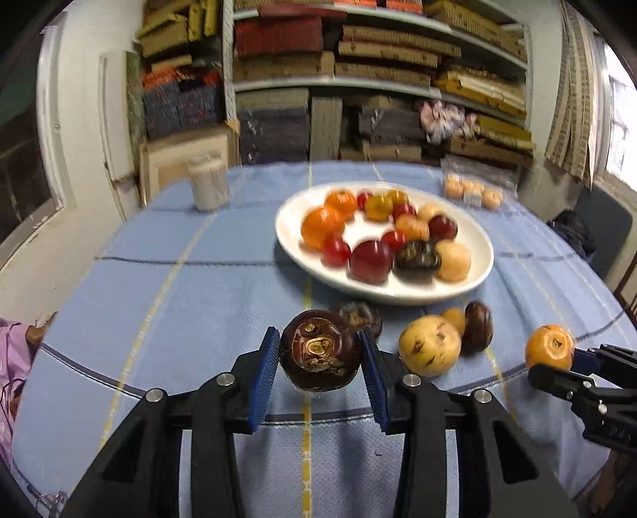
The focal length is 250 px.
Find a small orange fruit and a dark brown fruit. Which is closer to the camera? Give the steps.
Small orange fruit: at (323, 222), depth ≈ 24.4 cm
Dark brown fruit: at (319, 353), depth ≈ 10.4 cm
Comparison: 10.4 < 24.4
Closer to the camera: dark brown fruit
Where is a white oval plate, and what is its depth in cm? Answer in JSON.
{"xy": [288, 220], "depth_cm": 28.1}
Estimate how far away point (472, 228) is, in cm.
27.8
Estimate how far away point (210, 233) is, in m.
0.322
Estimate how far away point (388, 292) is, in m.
0.176
